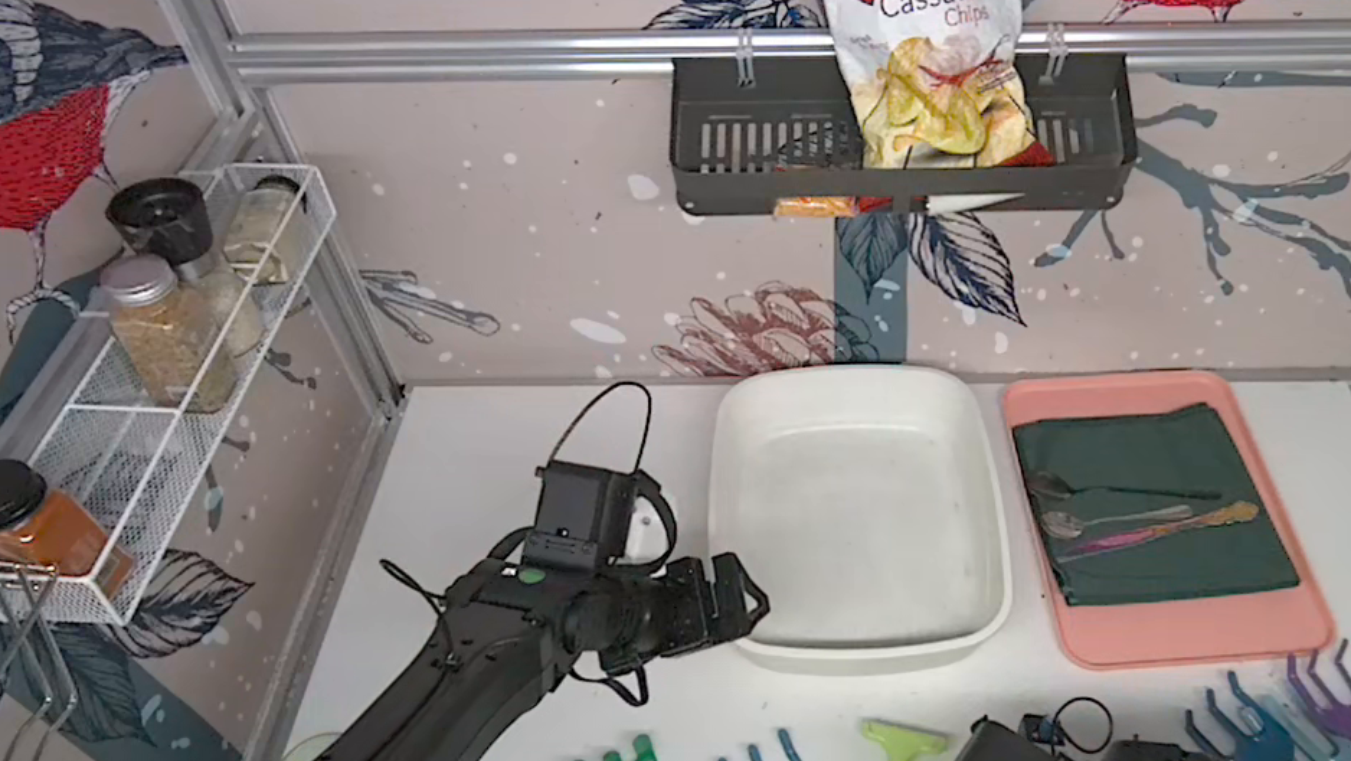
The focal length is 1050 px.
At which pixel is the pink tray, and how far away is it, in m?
(1229, 626), 1.014 m
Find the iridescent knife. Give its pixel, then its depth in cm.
(1240, 509), 110.0 cm
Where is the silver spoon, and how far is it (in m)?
(1060, 525), 1.069 m
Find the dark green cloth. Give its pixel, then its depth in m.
(1191, 450), 1.153 m
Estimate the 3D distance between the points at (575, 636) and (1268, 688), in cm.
66.5
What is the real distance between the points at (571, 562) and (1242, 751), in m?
0.622
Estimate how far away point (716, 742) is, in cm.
93.8
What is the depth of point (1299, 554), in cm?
106.8
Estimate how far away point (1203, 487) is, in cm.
112.2
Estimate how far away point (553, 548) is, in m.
0.685
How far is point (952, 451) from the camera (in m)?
1.158
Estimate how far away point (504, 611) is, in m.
0.604
